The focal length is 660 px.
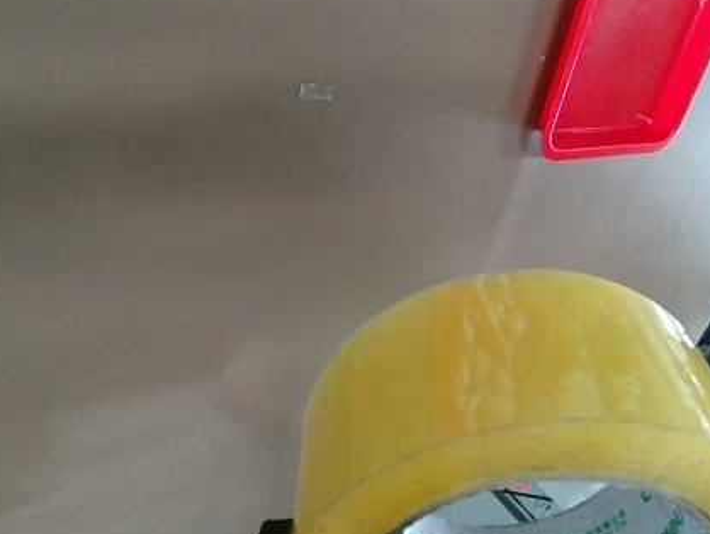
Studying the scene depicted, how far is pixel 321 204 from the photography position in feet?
2.138

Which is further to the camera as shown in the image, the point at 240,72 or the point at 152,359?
the point at 152,359

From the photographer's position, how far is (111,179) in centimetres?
52.1

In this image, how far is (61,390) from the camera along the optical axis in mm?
592

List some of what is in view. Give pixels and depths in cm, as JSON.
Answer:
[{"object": "tape", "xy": [549, 456], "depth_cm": 11.7}]

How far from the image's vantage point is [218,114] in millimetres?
543

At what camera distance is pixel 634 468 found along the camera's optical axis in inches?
4.70

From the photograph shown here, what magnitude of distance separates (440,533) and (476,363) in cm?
9.0

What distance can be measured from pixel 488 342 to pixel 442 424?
23 millimetres

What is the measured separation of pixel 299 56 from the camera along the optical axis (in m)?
0.559

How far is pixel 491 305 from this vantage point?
147mm

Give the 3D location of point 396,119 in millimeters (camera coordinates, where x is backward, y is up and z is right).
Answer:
(-650, 142, 41)

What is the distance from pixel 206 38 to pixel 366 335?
0.410 meters

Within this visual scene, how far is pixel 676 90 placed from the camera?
0.885 meters

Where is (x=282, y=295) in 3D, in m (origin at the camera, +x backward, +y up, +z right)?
(-0.684, -0.030, -0.074)

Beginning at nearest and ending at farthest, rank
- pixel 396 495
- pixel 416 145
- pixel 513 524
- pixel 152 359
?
pixel 396 495
pixel 513 524
pixel 152 359
pixel 416 145

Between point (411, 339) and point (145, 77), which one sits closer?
point (411, 339)

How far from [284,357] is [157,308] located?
175 mm
